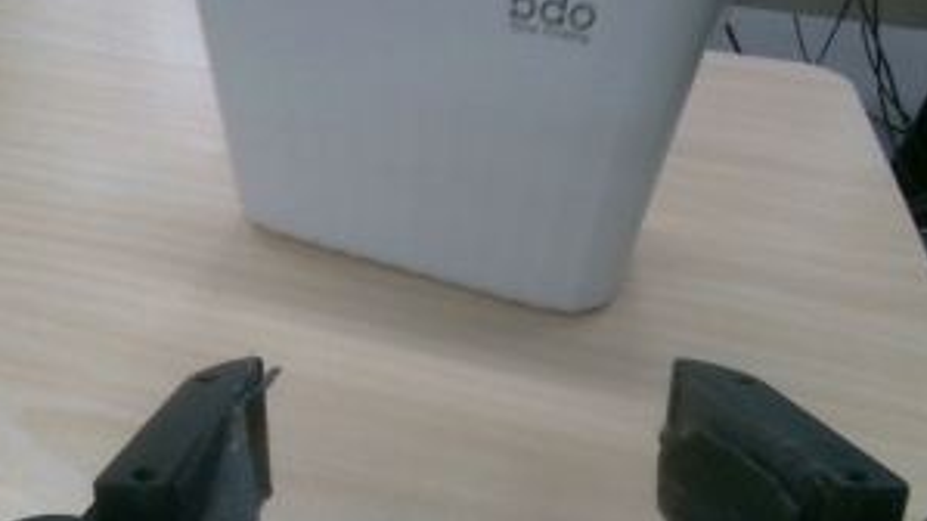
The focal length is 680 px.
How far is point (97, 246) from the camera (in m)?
0.248
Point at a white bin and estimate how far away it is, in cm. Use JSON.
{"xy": [454, 113], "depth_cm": 18.7}
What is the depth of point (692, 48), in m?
0.162
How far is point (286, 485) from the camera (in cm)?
17.9
